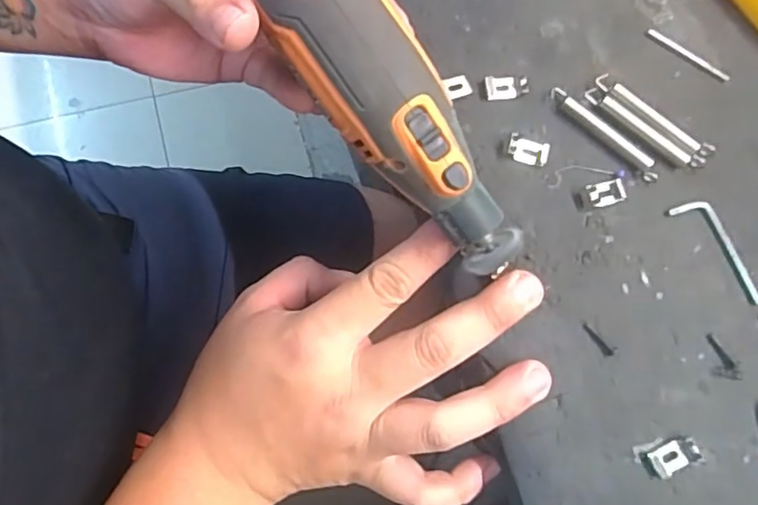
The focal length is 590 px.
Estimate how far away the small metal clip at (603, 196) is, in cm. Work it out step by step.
Endpoints: (574, 203), (625, 187)
True span ≈ 2.6 cm
Span in the image = √((625 - 574)² + (203 - 187)²) = 53 px
Depth = focal length · true span / span in the image = 590 · 2.6 / 53 = 28.9 cm
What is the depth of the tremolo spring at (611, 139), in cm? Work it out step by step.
Endpoints: (551, 92), (657, 174)
True span ≈ 6.5 cm
Span in the image = √((657 - 551)² + (174 - 92)²) = 134 px
Depth = focal length · true span / span in the image = 590 · 6.5 / 134 = 28.6 cm
